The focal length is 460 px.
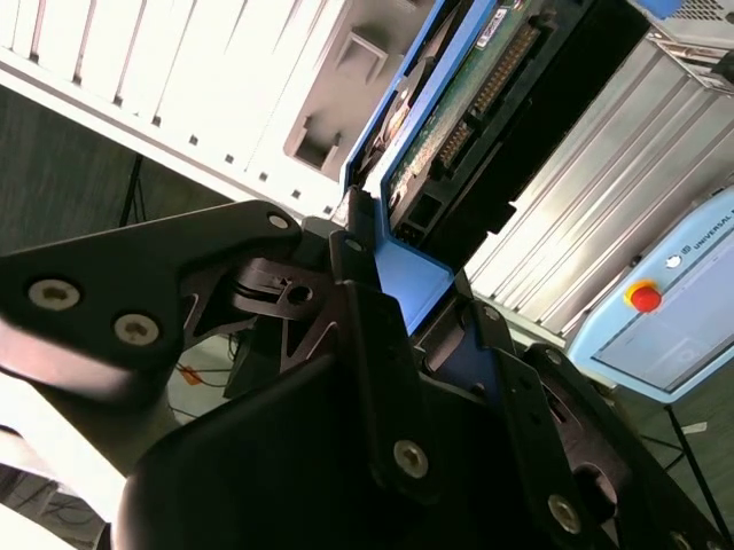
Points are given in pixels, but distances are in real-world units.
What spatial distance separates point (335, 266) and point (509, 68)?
0.215ft

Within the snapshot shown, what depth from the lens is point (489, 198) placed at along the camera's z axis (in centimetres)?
12.6

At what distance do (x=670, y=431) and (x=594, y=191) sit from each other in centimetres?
193.5

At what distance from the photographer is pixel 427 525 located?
0.214 feet

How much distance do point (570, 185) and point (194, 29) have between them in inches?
16.23

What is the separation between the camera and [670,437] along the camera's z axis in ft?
6.36

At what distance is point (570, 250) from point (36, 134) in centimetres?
137.2

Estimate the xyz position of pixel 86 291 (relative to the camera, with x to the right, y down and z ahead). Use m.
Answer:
(-0.043, 0.003, 0.069)

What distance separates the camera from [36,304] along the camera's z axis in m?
0.06

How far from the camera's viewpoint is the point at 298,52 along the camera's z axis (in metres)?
0.43

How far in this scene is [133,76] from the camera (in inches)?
17.12

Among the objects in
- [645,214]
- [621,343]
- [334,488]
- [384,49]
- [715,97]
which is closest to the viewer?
[334,488]

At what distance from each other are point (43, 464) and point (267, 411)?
42mm

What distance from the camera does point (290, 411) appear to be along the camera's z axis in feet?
0.23

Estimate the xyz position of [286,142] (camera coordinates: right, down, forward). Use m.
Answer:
(-0.081, -0.132, 0.460)

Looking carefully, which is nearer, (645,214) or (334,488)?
(334,488)

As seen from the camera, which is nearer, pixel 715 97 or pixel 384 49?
pixel 384 49

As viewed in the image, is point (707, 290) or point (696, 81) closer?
point (696, 81)

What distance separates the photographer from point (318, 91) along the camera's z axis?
43.5cm

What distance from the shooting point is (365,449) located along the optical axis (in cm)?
6.5

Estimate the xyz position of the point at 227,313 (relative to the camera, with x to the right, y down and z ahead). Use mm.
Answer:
(-31, 9, 103)

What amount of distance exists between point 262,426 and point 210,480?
0.01 meters

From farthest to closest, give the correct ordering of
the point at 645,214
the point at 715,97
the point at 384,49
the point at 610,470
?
the point at 645,214, the point at 715,97, the point at 384,49, the point at 610,470
